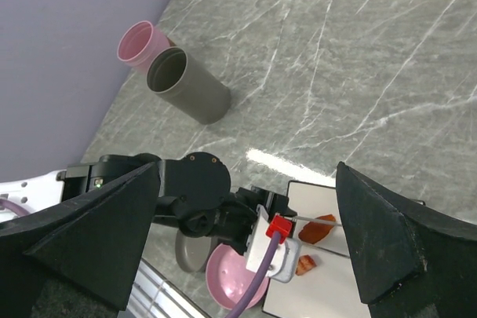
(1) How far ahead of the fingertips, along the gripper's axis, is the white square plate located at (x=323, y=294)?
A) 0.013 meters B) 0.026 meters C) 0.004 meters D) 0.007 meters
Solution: B)
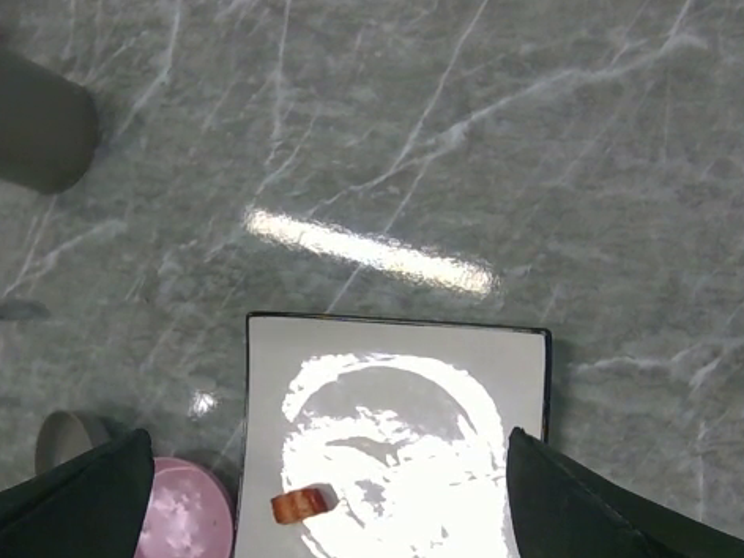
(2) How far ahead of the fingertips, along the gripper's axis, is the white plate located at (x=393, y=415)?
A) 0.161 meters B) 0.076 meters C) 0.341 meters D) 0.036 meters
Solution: A)
